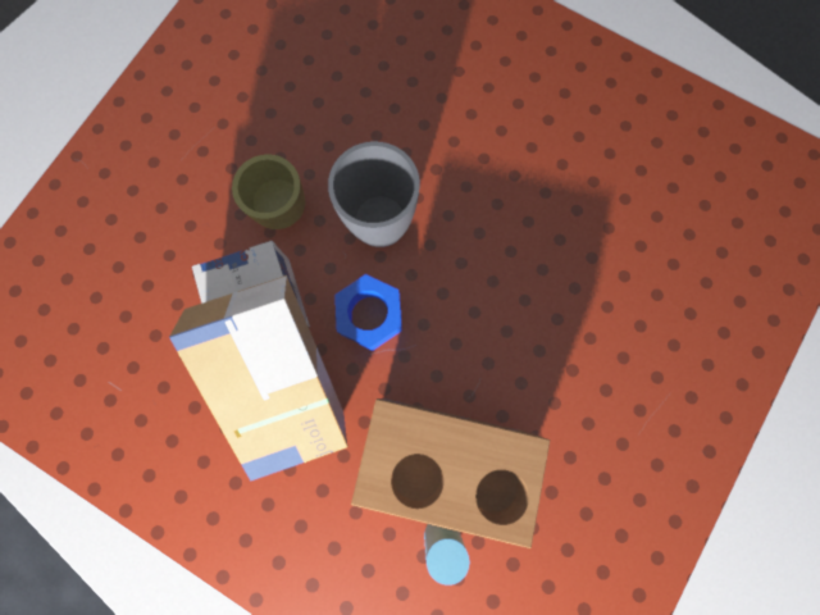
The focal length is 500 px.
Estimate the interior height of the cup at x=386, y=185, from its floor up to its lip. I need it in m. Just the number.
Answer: 0.055
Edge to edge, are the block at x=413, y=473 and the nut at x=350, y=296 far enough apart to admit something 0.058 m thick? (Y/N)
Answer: N
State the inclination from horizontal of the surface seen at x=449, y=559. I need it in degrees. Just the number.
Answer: 0
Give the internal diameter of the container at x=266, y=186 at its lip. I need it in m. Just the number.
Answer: 0.035
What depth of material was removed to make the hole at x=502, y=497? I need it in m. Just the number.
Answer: 0.028
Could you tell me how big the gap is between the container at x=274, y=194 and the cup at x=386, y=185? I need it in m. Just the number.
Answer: 0.027
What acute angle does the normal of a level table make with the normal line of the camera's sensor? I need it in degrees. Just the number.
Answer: 10
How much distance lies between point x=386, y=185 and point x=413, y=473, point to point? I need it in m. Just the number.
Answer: 0.173
